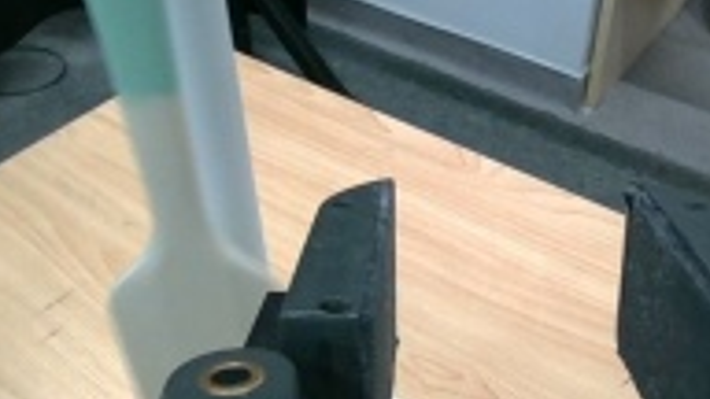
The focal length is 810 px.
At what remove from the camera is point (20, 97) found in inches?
67.51

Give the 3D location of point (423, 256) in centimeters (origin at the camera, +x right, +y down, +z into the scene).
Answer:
(4.7, 3.8, 54.1)

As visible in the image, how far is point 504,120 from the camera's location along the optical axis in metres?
1.61

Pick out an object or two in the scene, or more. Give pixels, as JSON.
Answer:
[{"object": "green-and-white spatula", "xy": [146, 46]}]

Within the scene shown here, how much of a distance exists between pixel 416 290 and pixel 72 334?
0.21m

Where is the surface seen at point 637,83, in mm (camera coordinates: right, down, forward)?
(616, -253, 1689)

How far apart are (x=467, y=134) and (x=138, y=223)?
1.08 meters

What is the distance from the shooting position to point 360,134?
2.106 feet

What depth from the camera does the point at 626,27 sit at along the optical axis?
160.1 centimetres

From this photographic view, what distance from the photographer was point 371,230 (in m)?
0.09

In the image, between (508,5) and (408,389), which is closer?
(408,389)

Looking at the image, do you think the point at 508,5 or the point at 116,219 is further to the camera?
the point at 508,5

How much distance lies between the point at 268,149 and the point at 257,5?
3.426 ft

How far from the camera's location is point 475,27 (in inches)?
65.81

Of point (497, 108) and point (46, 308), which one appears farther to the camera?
point (497, 108)

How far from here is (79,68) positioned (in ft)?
5.91

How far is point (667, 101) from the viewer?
5.379 ft

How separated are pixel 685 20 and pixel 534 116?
22.81 inches
